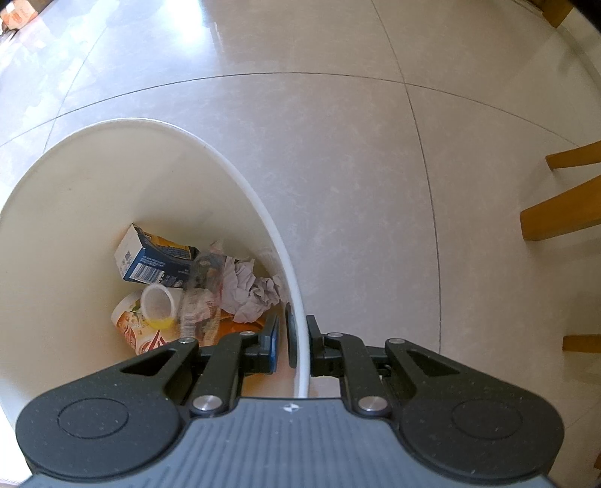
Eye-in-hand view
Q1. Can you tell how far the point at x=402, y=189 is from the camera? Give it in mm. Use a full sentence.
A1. From the viewpoint of this photo, the point at x=402, y=189 is 392 mm away.

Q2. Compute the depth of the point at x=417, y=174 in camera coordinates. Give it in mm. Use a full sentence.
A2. The point at x=417, y=174 lies at roughly 395 mm from the camera.

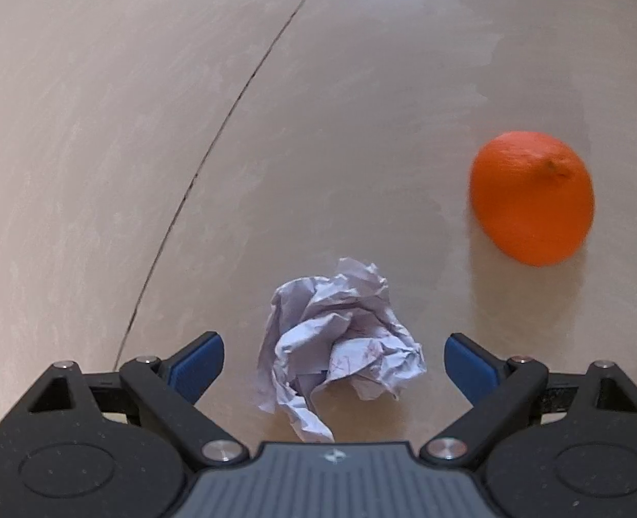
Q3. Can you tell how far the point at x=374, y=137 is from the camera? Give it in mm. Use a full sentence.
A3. From the viewpoint of this photo, the point at x=374, y=137 is 207 mm away.

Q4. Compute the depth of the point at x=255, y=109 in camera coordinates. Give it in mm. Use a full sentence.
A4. The point at x=255, y=109 lies at roughly 222 mm from the camera.

